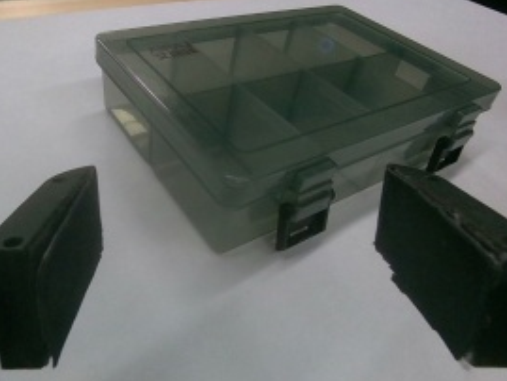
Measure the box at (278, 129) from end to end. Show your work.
Actual span ~ 20.2 cm
Endpoints: (135, 146), (489, 105)
Apparent span = sqrt((489 - 135)**2 + (146 - 105)**2) = 356 px
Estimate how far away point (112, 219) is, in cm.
18.5
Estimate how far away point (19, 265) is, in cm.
6.5
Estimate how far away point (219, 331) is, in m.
0.15
